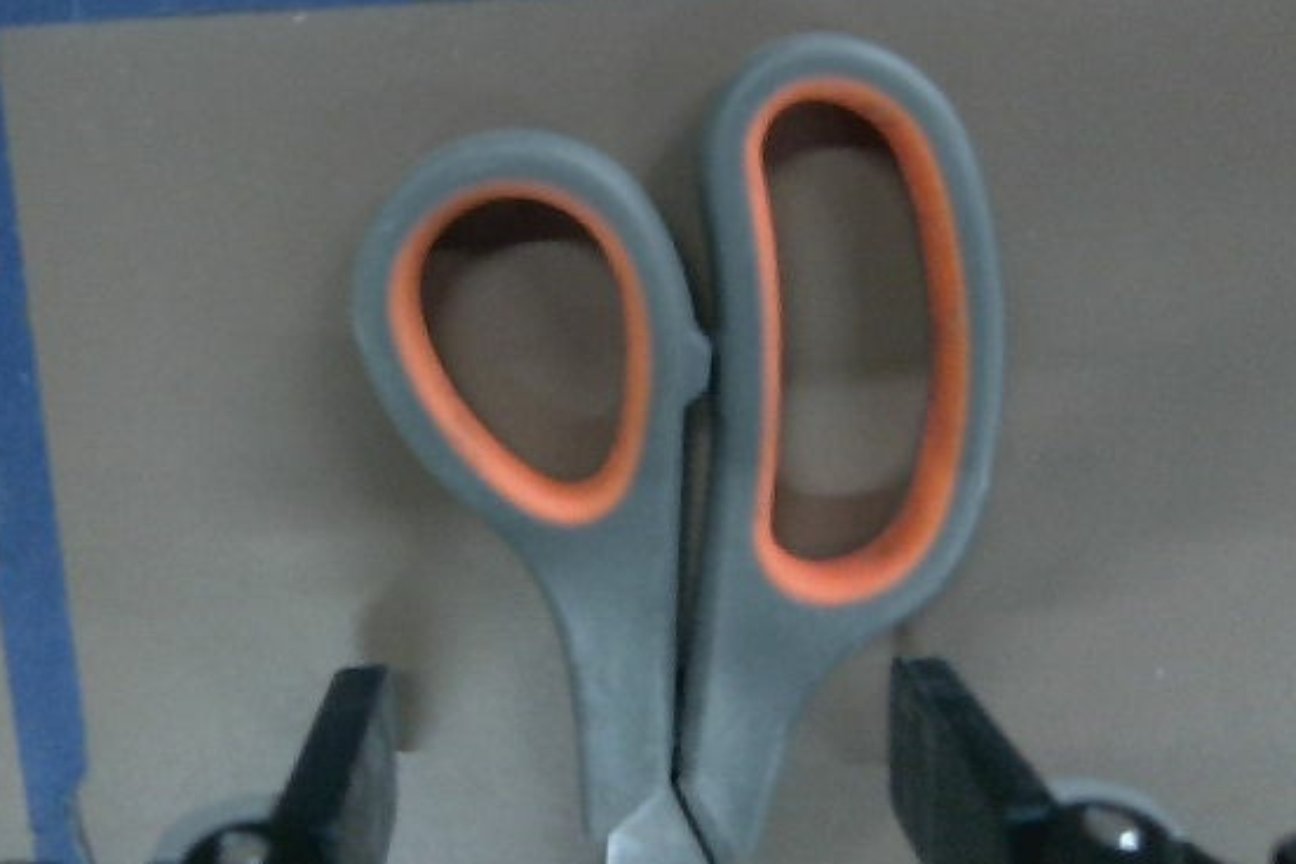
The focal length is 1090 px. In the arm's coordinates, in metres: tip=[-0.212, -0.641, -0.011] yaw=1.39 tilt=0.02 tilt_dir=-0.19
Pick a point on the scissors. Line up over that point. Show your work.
Scissors: pixel (679, 761)
Spot straight below the gripper: (637, 713)
Offset right in the picture ≈ 0.005 m
Offset up in the picture ≈ 0.002 m
Picture right, in the arm's axes = (cos(yaw), sin(yaw)) = (cos(1.39), sin(1.39)) = (0.180, 0.984)
Picture up, in the arm's axes = (-sin(yaw), cos(yaw)) = (-0.984, 0.180)
Move = offset right × picture right + offset up × picture up = 0.005 × (0.180, 0.984) + 0.002 × (-0.984, 0.180) = (-0.001, 0.005) m
New position = tip + move = (-0.212, -0.641) + (-0.001, 0.005) = (-0.213, -0.636) m
Length of the move = √((-0.001)² + 0.005²) = 0.005 m
Lined up before the move (within 0.02 m)? 0.005 < 0.02, so yes
